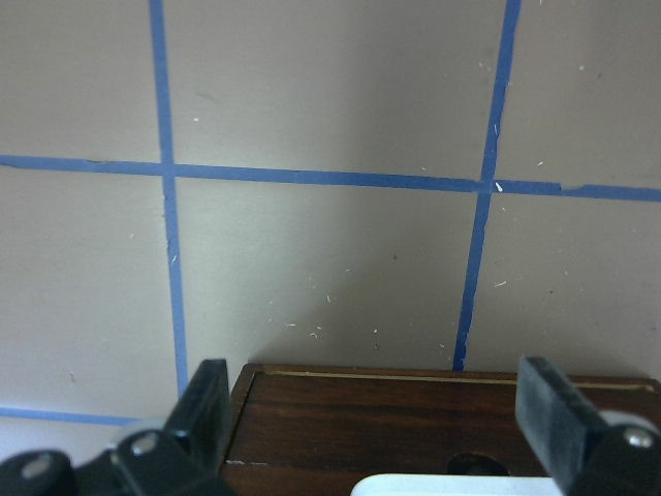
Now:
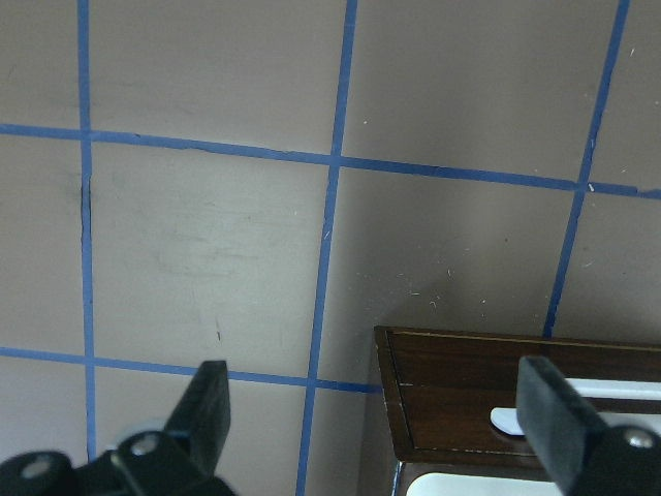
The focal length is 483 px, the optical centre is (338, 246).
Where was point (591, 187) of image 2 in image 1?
[498, 187]
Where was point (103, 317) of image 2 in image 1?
out of view
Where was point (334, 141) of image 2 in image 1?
[161, 145]
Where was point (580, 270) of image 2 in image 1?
[494, 290]
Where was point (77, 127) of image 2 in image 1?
out of view
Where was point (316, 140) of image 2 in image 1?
[139, 145]
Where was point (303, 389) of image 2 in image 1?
hidden
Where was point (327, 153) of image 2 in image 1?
[157, 161]
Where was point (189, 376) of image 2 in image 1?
[49, 420]
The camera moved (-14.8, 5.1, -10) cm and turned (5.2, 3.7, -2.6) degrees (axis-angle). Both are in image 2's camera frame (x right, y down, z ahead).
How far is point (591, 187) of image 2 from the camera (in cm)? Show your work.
In image 1: (498, 187)
Lens distortion: small
Corrected for the turn = (498, 187) rotated by (-5.2, -3.7, 2.6) degrees = (465, 238)
Disparity in x = 465 − 591 = -126 px
Pixels from centre = 465 − 338 = 127 px
Depth = (focal length × move right − pixels from centre × move ahead) ÷ disparity = (483 × (-14.8) − 127 × (-10)) ÷ (-126) = (-7148.4 − (-1270)) ÷ (-126) = -5878.4 ÷ (-126) = 46.7 cm
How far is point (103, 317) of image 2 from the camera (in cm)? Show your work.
In image 1: out of view, so can't triangulate
Depth ≈ 50.0 cm
